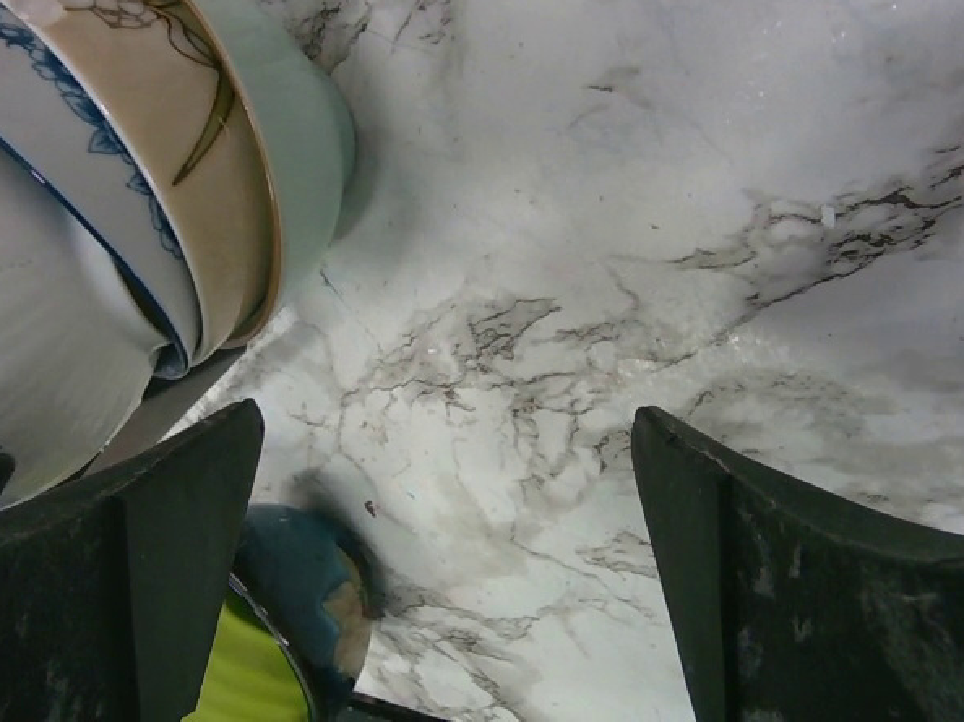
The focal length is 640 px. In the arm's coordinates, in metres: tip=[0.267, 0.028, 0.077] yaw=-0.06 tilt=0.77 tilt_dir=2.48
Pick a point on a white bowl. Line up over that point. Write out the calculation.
White bowl: pixel (49, 344)
Where the gripper would land: (583, 323)
Error right in the picture ≈ -0.062 m
Error up in the picture ≈ 0.024 m (as if seen from straight overhead; perspective puts the point's pixel below the landing spot)
Picture right, in the arm's axes = (cos(yaw), sin(yaw)) = (cos(-0.06), sin(-0.06)) = (0.998, -0.060)
Picture up, in the arm's axes = (-sin(yaw), cos(yaw)) = (0.060, 0.998)
Move = error right × picture right + error up × picture up = -0.062 × (0.998, -0.060) + 0.024 × (0.060, 0.998) = (-0.060, 0.028) m
Target = tip + move = (0.267, 0.028) + (-0.060, 0.028) = (0.207, 0.056) m
Length of the move = √((-0.060)² + 0.028²) = 0.066 m
Lined up already (within 0.02 m)? 0.066 ≥ 0.02, so no
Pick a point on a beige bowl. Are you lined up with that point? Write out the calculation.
Beige bowl: pixel (117, 28)
Where the gripper would land: (583, 323)
Error right in the picture ≈ -0.073 m
Error up in the picture ≈ 0.084 m
Picture right, in the arm's axes = (cos(yaw), sin(yaw)) = (cos(-0.06), sin(-0.06)) = (0.998, -0.060)
Picture up, in the arm's axes = (-sin(yaw), cos(yaw)) = (0.060, 0.998)
Move = error right × picture right + error up × picture up = -0.073 × (0.998, -0.060) + 0.084 × (0.060, 0.998) = (-0.068, 0.088) m
Target = tip + move = (0.267, 0.028) + (-0.068, 0.088) = (0.199, 0.116) m
Length of the move = √((-0.068)² + 0.088²) = 0.111 m
Lined up (within 0.02 m)? 0.111 ≥ 0.02, so no
